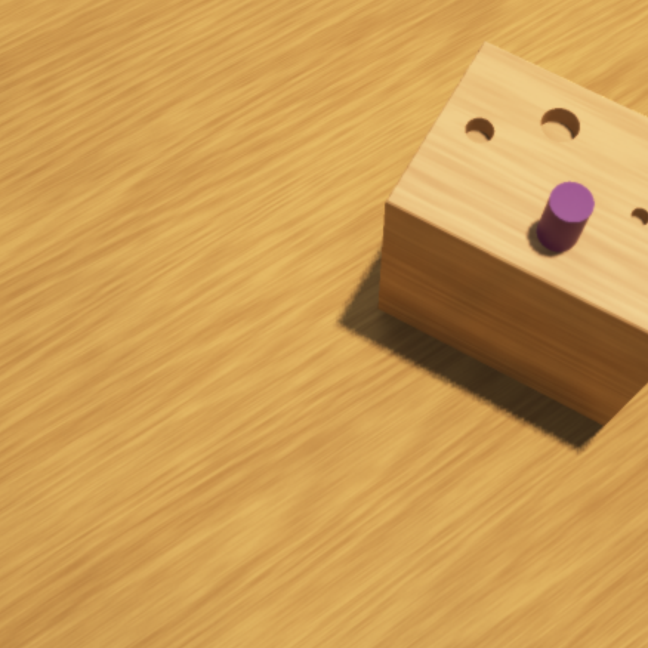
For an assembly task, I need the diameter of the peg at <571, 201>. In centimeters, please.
approx. 1.0 cm
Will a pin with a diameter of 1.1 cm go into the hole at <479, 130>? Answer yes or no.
no
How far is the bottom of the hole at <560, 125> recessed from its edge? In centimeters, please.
approx. 0.6 cm
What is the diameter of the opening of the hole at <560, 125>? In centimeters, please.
approx. 1.0 cm
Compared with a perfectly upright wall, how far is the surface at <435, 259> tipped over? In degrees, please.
approx. 0°
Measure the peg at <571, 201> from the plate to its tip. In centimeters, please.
approx. 1.6 cm
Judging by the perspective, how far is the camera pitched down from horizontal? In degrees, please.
approx. 70°
